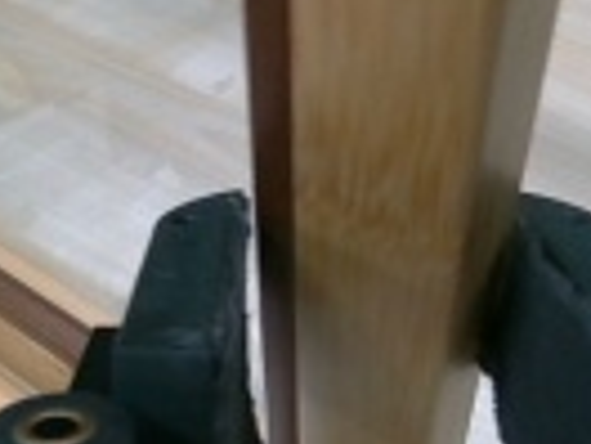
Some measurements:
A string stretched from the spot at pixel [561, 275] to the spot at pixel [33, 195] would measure 246 mm.
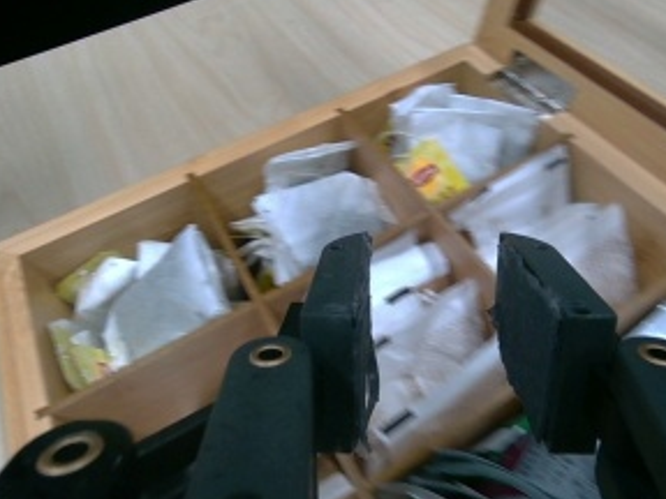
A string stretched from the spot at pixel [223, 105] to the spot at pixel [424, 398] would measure 278 mm.
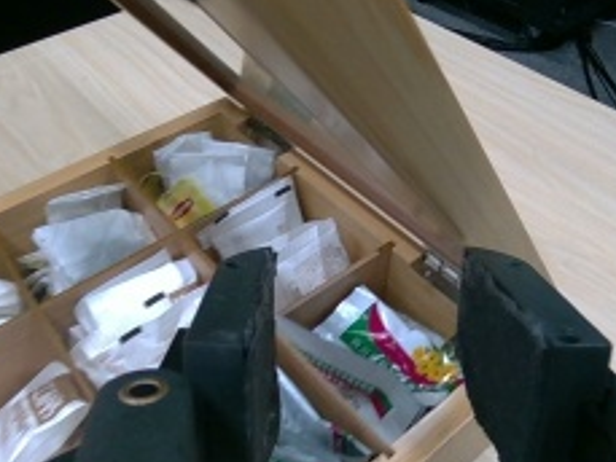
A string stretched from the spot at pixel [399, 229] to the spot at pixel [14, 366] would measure 181 mm.
